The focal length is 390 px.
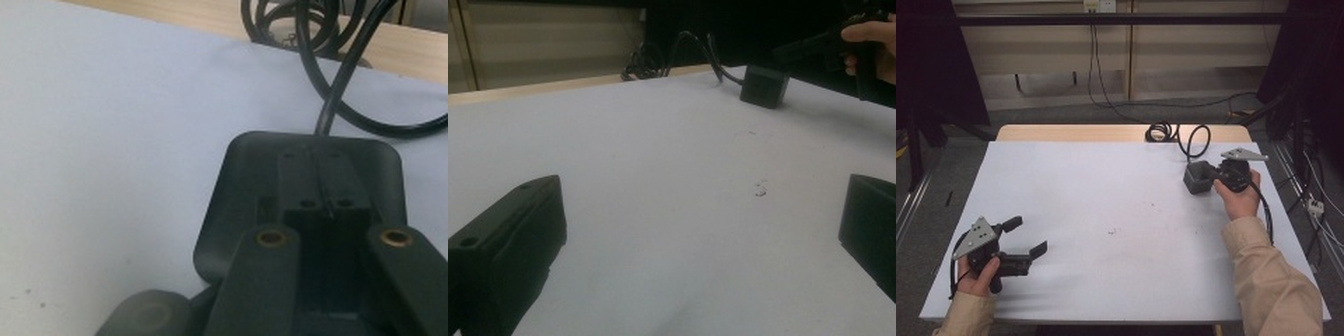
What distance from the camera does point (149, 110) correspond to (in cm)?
24.9

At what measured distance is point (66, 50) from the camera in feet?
1.019

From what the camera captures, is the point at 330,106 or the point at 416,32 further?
the point at 416,32

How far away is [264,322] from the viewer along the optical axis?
5.4 cm

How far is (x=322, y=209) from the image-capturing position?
7.9 centimetres

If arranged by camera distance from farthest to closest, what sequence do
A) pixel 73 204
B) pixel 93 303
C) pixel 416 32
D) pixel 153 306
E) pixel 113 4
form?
pixel 113 4 > pixel 416 32 > pixel 73 204 > pixel 93 303 > pixel 153 306

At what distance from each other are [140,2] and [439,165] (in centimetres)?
33.1

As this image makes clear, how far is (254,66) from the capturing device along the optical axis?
0.266m

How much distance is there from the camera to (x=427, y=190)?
180 millimetres

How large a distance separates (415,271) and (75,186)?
189mm

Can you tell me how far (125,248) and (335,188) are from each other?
12.6 centimetres

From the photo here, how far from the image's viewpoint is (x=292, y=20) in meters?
0.319

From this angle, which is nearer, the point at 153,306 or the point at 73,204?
the point at 153,306

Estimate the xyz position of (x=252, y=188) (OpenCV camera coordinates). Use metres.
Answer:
(0.008, 0.005, 0.105)

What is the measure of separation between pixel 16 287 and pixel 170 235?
0.220 ft

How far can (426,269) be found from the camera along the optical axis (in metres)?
0.061

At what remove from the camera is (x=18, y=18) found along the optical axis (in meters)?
0.356

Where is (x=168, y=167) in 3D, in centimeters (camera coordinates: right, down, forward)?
(-2.9, -0.1, 21.4)

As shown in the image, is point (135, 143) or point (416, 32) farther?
point (416, 32)

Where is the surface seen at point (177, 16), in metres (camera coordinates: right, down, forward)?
(-0.043, -0.144, 0.367)

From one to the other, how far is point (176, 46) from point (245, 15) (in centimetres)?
5.8

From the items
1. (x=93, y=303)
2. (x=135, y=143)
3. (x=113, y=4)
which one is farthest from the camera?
(x=113, y=4)
